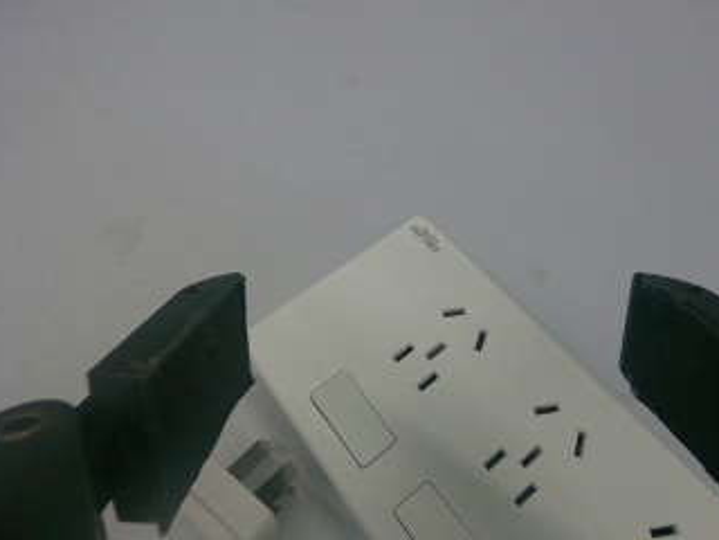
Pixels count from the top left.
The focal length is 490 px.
> How far away does the white plug at (230, 496) sit from the point where this was shot, in inches? Digits only.
5.6
> Check if the surface at (347, 79) is closer to camera than the surface at (439, 246).
no
> Need to know how much deeper the surface at (344, 280) is than the surface at (432, 484). [inches] Digits only.
1.6
> The surface at (12, 365) is how far from the camera, in inches? Digits only.
8.0
> How far away does the surface at (46, 64) sit from the point where this was shot, in inches? Digits only.
12.1
> Camera-to-surface at (693, 32) range, in inches? Digits only.
10.8
